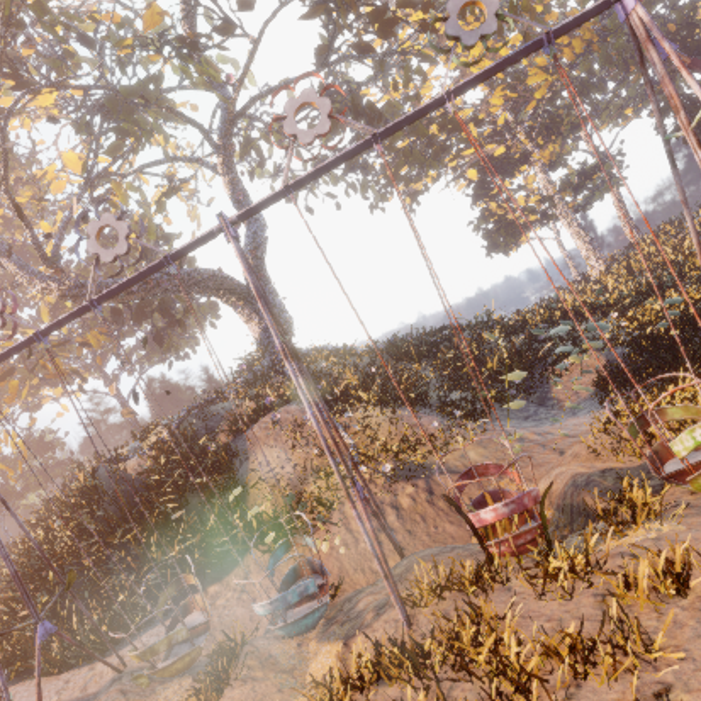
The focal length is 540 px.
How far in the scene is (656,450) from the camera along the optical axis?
8.24m

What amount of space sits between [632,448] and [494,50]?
21.9ft

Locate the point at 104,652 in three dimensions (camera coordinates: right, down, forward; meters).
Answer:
(-5.73, 7.04, 11.28)

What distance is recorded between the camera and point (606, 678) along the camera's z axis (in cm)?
447

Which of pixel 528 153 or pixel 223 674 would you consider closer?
pixel 223 674

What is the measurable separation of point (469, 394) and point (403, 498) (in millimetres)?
6177

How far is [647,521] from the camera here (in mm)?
6821

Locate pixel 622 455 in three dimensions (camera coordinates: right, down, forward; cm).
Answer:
(484, 198, 1024)

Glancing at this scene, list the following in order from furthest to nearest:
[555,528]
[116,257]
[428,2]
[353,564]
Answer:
[428,2] > [353,564] > [555,528] > [116,257]

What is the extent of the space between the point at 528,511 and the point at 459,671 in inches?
145

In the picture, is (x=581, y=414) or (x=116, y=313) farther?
(x=116, y=313)

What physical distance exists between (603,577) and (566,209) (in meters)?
41.1

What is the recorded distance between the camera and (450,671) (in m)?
5.40

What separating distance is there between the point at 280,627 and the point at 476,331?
15.4 metres

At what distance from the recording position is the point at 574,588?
570 cm

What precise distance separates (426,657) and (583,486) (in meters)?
4.73

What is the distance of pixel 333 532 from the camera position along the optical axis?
12008 mm

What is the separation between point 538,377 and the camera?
724 inches

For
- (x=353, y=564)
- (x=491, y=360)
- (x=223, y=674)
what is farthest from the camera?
(x=491, y=360)

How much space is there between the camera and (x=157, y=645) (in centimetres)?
787

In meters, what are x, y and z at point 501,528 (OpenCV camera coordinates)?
(2.00, 2.43, 7.29)

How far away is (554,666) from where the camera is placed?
4.88 m

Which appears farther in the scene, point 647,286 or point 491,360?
point 647,286
